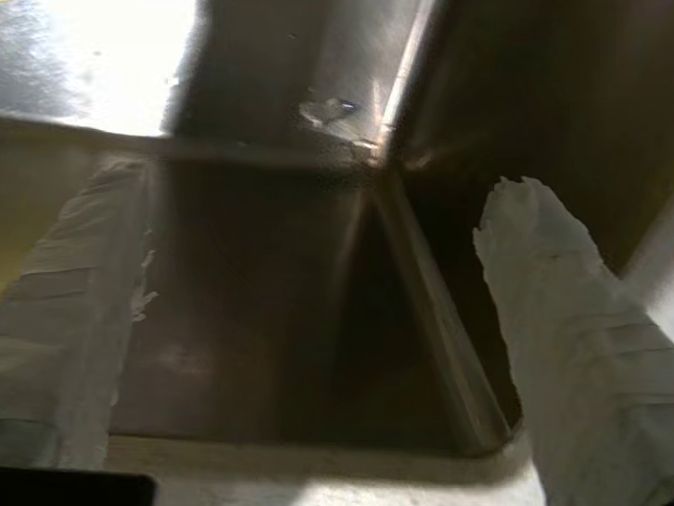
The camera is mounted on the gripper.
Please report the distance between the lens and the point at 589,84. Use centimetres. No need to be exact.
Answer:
The camera sees the point at 589,84 at a depth of 21 centimetres.
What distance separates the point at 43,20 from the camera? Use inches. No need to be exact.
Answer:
From where the picture was taken, the point at 43,20 is about 12 inches away.
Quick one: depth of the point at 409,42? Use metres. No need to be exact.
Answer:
The point at 409,42 has a depth from the camera of 0.34 metres.
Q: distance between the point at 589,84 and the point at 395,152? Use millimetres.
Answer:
The distance separating the point at 589,84 and the point at 395,152 is roughly 164 millimetres.
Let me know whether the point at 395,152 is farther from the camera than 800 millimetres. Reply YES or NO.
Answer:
NO
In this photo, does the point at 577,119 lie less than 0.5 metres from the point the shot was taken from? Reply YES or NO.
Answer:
YES
